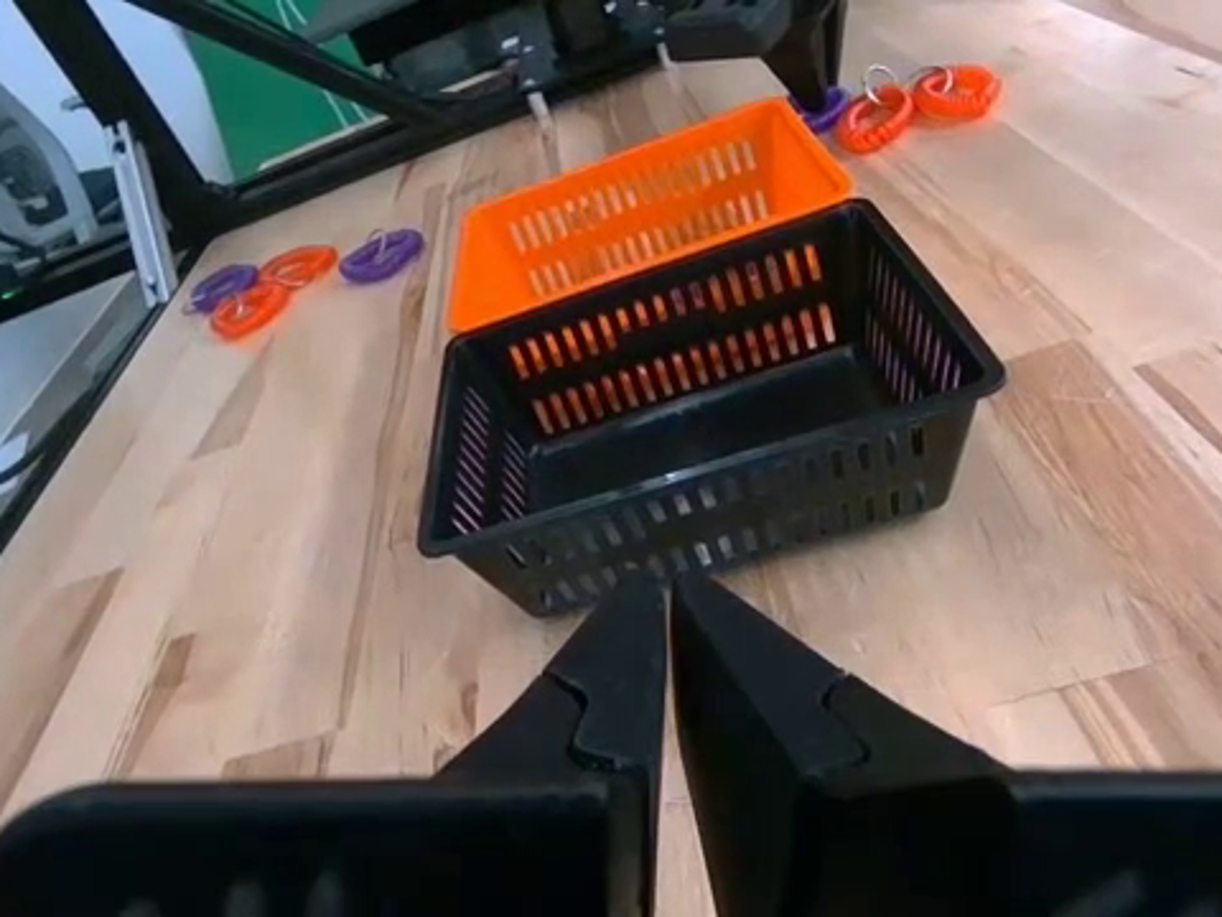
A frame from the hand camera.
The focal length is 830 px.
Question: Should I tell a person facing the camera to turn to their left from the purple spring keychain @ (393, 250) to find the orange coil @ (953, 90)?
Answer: Yes

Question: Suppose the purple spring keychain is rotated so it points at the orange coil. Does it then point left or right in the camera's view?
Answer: Right

